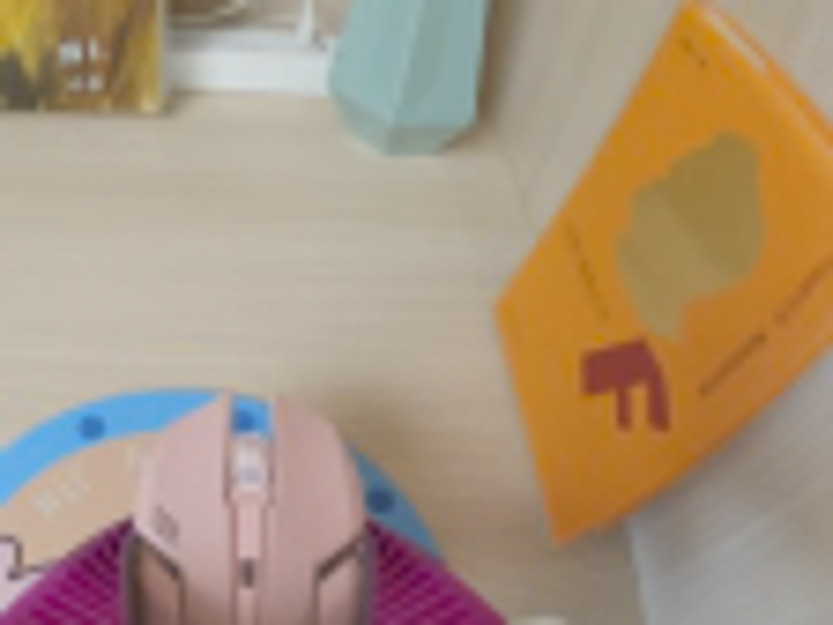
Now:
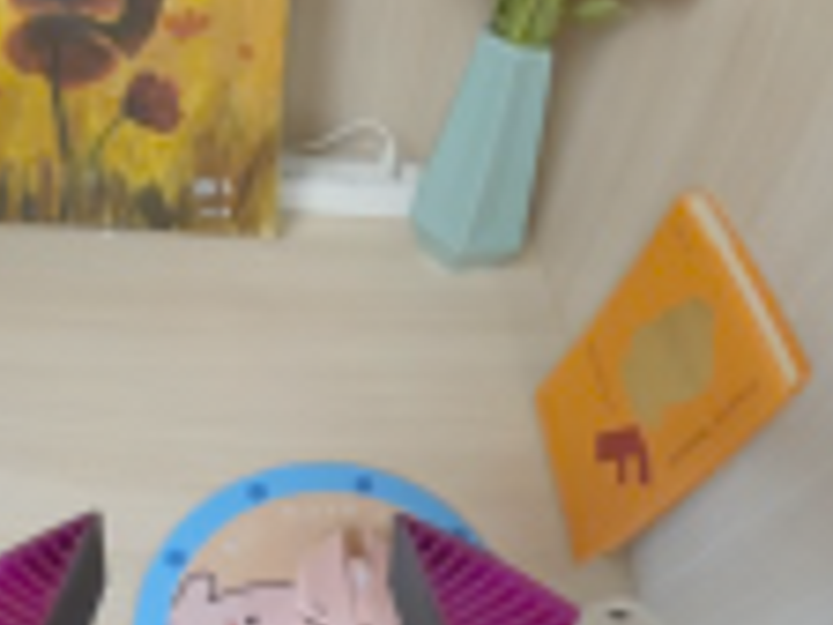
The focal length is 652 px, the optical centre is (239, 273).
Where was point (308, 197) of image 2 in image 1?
[207, 71]
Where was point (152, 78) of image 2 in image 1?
out of view
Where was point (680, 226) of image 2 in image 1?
[689, 37]
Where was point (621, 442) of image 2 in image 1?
[620, 365]
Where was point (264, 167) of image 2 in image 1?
[140, 23]
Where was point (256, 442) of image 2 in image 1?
[103, 361]
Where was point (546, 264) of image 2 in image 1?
[508, 150]
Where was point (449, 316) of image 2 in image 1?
[381, 207]
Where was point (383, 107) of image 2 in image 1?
out of view
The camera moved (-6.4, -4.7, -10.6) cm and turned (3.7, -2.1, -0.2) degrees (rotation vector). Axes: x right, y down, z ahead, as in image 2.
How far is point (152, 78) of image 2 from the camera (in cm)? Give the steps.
Match in image 1: out of view, so can't triangulate
Estimated depth ≈ 45.7 cm
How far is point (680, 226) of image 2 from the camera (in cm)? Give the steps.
Match in image 1: (689, 37)
Lens distortion: too large to triangulate
Estimated depth ≈ 28.4 cm
